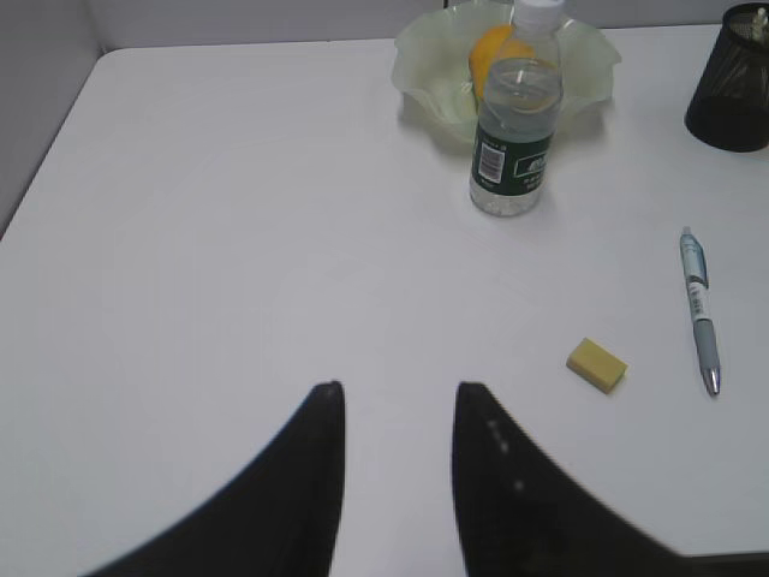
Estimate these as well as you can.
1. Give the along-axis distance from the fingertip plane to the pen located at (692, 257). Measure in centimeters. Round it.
32 centimeters.
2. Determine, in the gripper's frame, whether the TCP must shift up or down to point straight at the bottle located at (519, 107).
Up.
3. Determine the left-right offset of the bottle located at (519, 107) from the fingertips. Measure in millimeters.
Right 90 millimeters.
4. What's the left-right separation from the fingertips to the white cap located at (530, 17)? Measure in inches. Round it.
Right 3 inches.
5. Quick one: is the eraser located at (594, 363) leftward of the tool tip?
No.
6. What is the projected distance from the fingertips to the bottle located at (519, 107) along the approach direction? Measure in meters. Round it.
0.33 meters.
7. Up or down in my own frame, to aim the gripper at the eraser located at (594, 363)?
Down.
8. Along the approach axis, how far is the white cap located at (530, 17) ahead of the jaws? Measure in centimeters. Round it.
32 centimeters.
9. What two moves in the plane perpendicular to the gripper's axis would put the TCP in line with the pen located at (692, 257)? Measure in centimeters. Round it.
Right 23 centimeters; down 8 centimeters.
